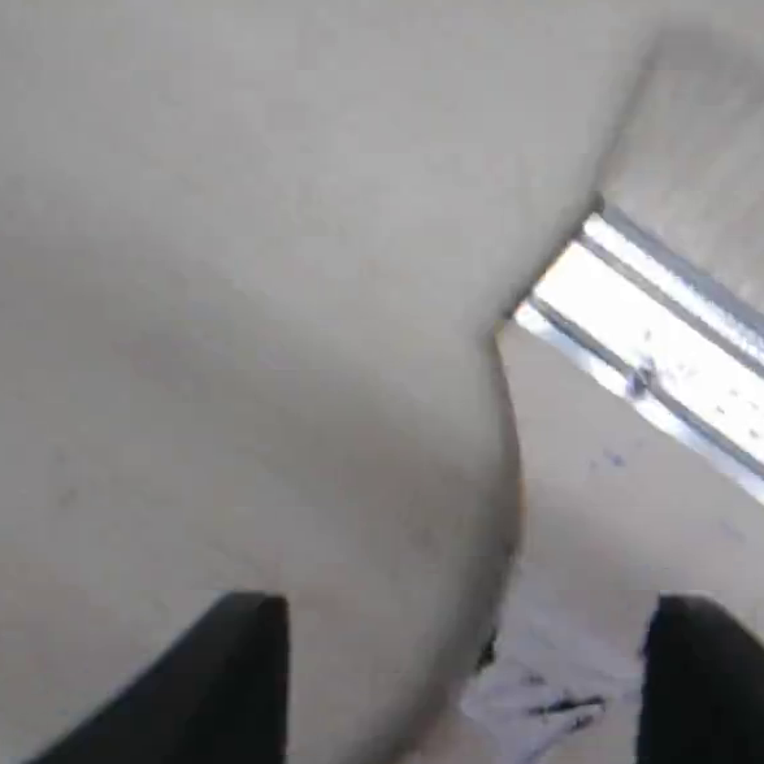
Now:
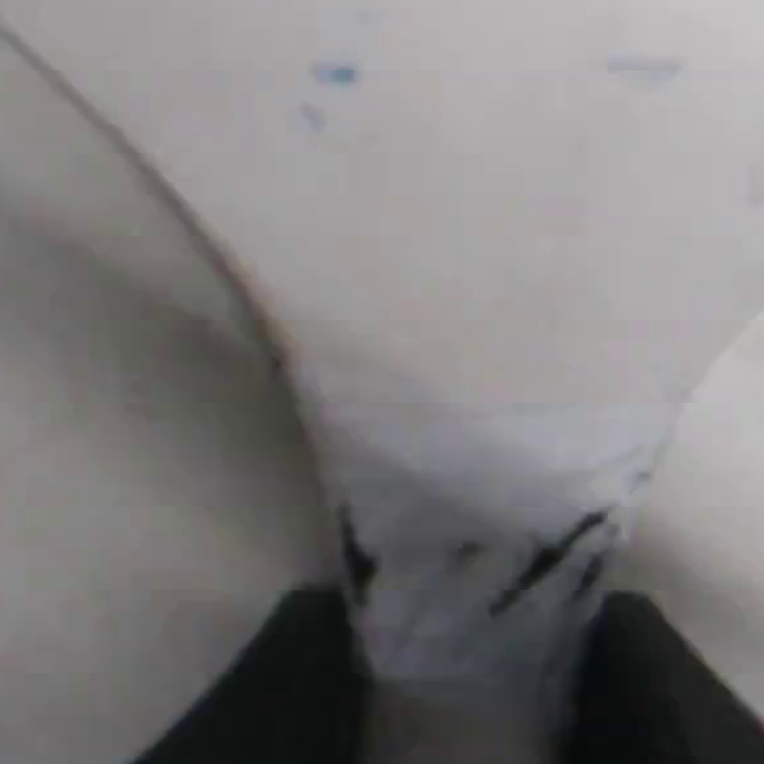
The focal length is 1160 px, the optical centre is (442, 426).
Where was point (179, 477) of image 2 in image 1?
[399, 613]
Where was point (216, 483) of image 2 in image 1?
[418, 617]
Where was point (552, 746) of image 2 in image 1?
moved
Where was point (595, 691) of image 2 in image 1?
on the gripper
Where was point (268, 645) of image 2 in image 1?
on the gripper
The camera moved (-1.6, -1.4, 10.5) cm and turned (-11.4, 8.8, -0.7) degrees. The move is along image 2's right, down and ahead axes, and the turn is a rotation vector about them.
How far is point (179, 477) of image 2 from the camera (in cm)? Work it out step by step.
In image 1: (399, 613)
Lens distortion: small
Corrected for the turn = (399, 613) rotated by (11.4, -8.8, 0.7) degrees = (218, 380)
Disparity in y = 380 - 477 = -97 px
Pixels from centre = 380 - 426 = -46 px
Depth = (focal length * move down - pixels from centre * move ahead) / disparity = (1160 * (-1.4) - (-46) * 10.5) / (-97) = (-1624 - (-483)) / (-97) = -1141 / (-97) = 11.8 cm
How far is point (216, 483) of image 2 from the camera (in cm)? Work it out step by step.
In image 1: (418, 617)
Lens distortion: small
Corrected for the turn = (418, 617) rotated by (11.4, -8.8, 0.7) degrees = (238, 384)
Disparity in y = 384 - 483 = -99 px
Pixels from centre = 384 - 426 = -42 px
Depth = (focal length * move down - pixels from centre * move ahead) / disparity = (1160 * (-1.4) - (-42) * 10.5) / (-99) = (-1624 - (-441)) / (-99) = -1183 / (-99) = 11.9 cm
